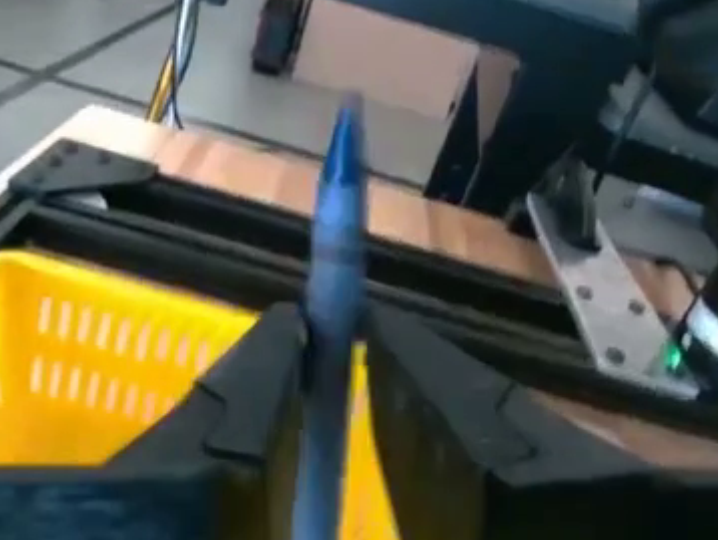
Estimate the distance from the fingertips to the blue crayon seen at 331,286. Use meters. 0.010 meters
